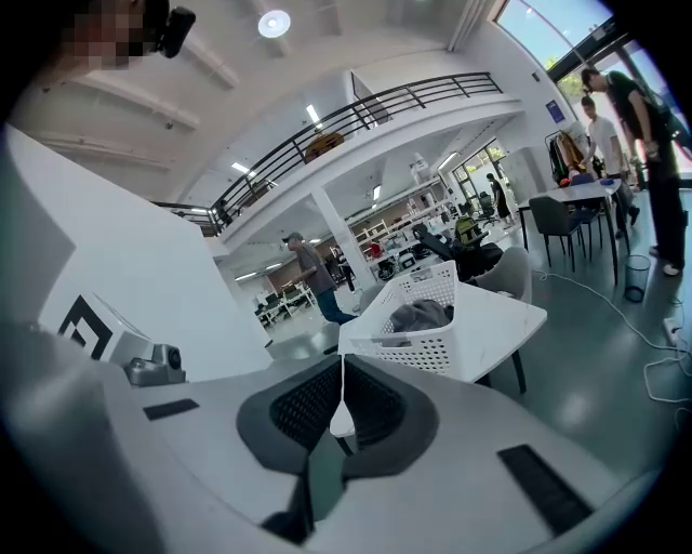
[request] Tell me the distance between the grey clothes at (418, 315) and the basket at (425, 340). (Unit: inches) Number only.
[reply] 6.2
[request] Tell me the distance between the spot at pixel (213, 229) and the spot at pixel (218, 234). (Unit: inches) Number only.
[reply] 7.2
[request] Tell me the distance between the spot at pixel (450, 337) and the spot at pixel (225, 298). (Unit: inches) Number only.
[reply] 64.9
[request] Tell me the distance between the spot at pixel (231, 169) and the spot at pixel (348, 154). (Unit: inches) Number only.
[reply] 205.1
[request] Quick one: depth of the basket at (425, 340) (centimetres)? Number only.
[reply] 27.7
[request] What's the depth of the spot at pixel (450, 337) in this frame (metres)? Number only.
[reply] 0.252
